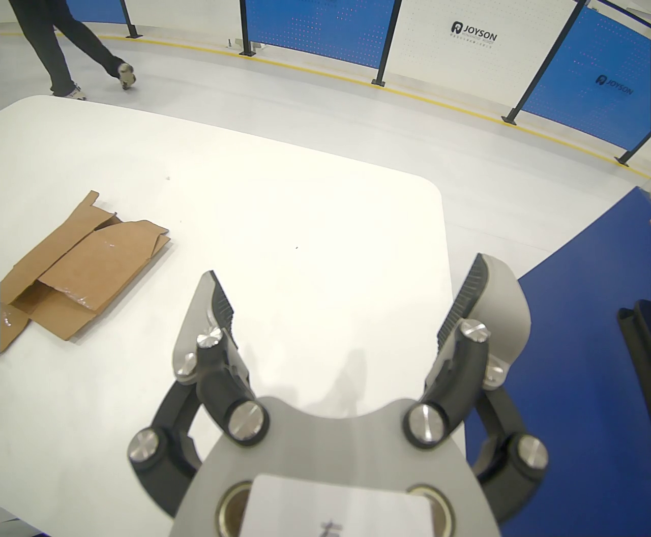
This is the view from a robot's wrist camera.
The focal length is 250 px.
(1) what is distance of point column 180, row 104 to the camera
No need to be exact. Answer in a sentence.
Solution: It's roughly 1.8m from the lens.
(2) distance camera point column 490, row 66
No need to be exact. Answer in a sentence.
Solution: Its depth is about 2.3m.
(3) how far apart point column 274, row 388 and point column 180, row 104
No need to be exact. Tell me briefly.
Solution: 2.4m
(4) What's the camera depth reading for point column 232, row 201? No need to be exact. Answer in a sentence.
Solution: The depth is 0.4m.
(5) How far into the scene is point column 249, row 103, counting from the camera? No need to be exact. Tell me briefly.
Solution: Roughly 2.0m from the viewpoint.
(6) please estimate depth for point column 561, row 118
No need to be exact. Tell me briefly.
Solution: 2.4m or so.
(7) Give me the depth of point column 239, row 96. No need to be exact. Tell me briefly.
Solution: Maybe 2.0m.
